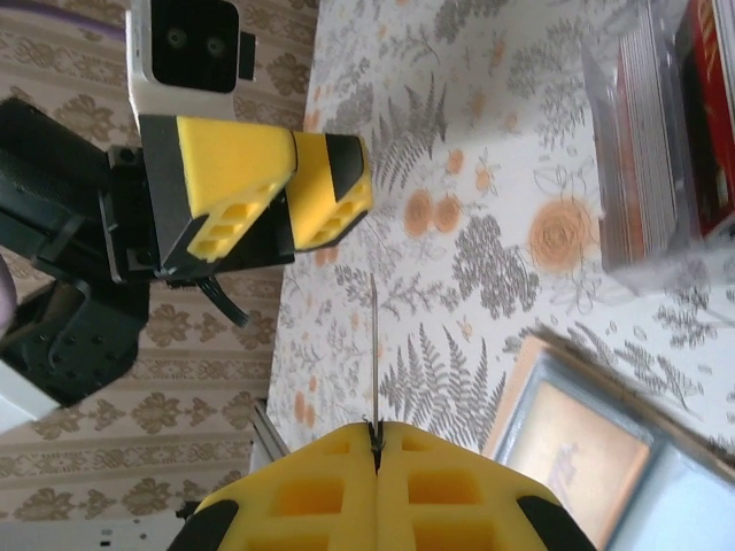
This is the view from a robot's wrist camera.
The camera is separated from the spot at pixel (642, 429) by 187 millimetres.
The camera is separated from the spot at pixel (462, 521) by 58 millimetres.
The camera is separated from the spot at pixel (240, 210) by 159 millimetres.
The camera is separated from the spot at pixel (418, 362) by 357 millimetres.
The camera is separated from the spot at pixel (603, 336) by 219 millimetres.
The camera is separated from the spot at pixel (458, 105) by 341 millimetres.
